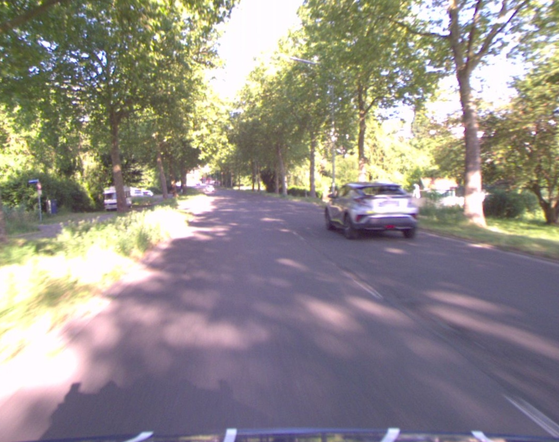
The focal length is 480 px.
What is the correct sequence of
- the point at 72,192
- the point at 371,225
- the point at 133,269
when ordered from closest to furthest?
the point at 133,269, the point at 371,225, the point at 72,192

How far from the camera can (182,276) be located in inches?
348

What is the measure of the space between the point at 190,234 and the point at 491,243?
9.08 m

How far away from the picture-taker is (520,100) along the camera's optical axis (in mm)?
21776

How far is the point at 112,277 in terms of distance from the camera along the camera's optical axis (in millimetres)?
7999

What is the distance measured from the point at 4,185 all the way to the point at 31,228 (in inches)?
365

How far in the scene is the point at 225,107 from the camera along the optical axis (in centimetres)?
4491

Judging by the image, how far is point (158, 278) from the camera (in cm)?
876

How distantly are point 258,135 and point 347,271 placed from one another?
52.7 meters

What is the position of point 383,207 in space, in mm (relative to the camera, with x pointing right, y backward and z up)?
(2282, -11171, 328)

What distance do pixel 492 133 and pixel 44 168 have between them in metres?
35.5

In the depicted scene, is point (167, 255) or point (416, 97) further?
point (416, 97)

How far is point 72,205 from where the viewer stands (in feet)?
148

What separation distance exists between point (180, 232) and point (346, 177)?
63.5m

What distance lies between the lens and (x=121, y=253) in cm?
956

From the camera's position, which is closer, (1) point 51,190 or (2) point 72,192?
(1) point 51,190

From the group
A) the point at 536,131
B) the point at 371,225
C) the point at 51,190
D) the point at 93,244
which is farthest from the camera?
the point at 51,190

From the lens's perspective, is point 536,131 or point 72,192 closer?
point 536,131

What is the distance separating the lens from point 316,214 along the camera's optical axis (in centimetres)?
2344

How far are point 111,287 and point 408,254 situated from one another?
20.6 feet

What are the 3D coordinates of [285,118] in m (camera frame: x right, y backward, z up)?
(0.31, -45.53, 9.87)

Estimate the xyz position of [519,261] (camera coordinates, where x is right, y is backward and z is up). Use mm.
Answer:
(4526, -9807, -735)

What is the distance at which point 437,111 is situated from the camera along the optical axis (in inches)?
1103
